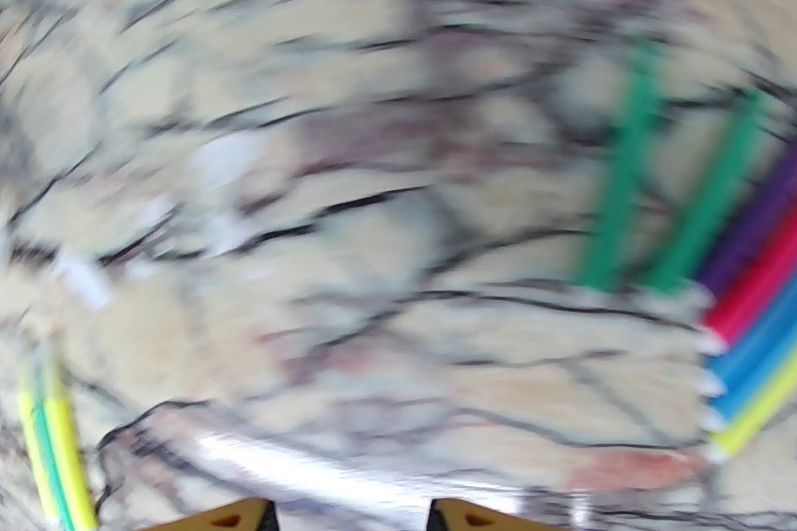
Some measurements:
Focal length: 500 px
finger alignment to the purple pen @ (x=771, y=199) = Right by 18.0 centimeters and up by 2.8 centimeters.
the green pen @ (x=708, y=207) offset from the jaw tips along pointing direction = 9.2 centimeters.
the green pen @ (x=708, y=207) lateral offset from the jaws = Right by 14.2 centimeters.
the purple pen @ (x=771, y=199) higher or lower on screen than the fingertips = Higher.
